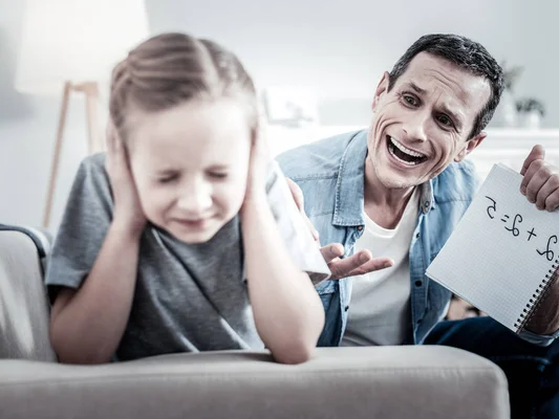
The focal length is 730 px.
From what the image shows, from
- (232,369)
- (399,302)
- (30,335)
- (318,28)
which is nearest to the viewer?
(232,369)

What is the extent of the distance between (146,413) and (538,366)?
0.68m

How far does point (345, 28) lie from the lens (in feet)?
6.79

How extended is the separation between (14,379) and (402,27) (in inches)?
63.3

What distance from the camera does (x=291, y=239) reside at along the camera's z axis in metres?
0.68

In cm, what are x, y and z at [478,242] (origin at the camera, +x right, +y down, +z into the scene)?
(24, 4, 86)

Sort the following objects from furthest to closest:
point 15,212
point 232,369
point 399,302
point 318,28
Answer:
point 318,28
point 15,212
point 399,302
point 232,369

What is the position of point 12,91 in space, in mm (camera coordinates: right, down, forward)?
(-690, -304, 1885)

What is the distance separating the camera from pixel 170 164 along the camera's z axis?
1.95 feet

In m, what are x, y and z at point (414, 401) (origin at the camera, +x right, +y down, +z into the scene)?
(0.12, 0.16, 0.62)

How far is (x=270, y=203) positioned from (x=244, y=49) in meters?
1.23

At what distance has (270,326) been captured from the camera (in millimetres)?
655

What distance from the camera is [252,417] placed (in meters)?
0.61

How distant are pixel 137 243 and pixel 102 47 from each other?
490 millimetres

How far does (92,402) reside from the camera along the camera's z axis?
0.60m

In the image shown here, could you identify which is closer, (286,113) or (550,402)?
(550,402)

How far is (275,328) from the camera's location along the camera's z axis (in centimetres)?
65

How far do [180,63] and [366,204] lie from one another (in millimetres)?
422

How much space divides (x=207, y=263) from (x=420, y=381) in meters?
0.22

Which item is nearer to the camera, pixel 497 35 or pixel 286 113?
pixel 286 113

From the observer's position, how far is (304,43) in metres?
1.98

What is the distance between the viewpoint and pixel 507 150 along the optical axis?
210 centimetres

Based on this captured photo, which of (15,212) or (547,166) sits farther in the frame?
(15,212)
